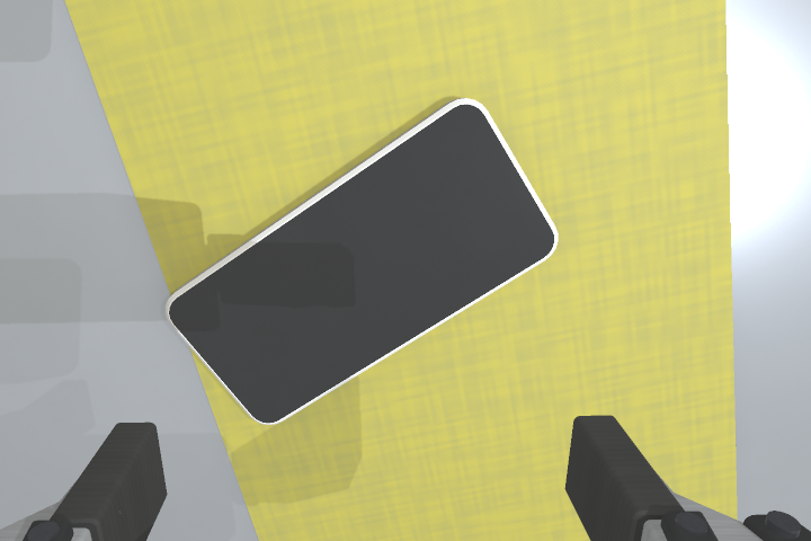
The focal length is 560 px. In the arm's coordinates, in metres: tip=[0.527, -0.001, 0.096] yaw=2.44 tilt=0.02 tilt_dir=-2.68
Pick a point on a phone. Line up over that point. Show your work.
Phone: at (366, 264)
Going straight down, the gripper lands at: (360, 298)
Offset right in the picture ≈ 0.003 m
Offset up in the picture ≈ 0.014 m
Picture right, in the arm's axes = (cos(yaw), sin(yaw)) = (cos(2.44), sin(2.44)) = (-0.764, 0.645)
Picture up, in the arm's axes = (-sin(yaw), cos(yaw)) = (-0.645, -0.764)
Move = offset right * picture right + offset up * picture up = 0.003 * (-0.764, 0.645) + 0.014 * (-0.645, -0.764) = (-0.011, -0.009) m
Goal = tip + move = (0.527, -0.001) + (-0.011, -0.009) = (0.516, -0.010) m
Distance to move = sqrt((-0.011)^2 + (-0.009)^2) = 0.014 m
Lined up before moving (within 0.02 m)? 0.014 < 0.02, so yes
